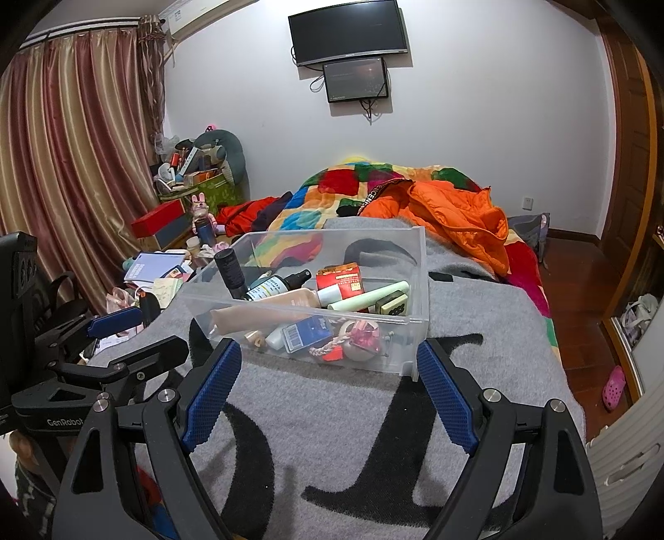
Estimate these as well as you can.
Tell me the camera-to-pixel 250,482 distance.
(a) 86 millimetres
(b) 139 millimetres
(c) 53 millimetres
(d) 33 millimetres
b
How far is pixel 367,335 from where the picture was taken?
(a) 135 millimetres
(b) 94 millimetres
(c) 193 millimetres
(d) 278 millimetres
c
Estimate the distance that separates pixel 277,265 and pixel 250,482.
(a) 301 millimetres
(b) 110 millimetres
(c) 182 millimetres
a
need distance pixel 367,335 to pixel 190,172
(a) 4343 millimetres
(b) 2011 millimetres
b
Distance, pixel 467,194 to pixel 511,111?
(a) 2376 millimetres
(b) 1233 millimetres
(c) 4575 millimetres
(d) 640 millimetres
b
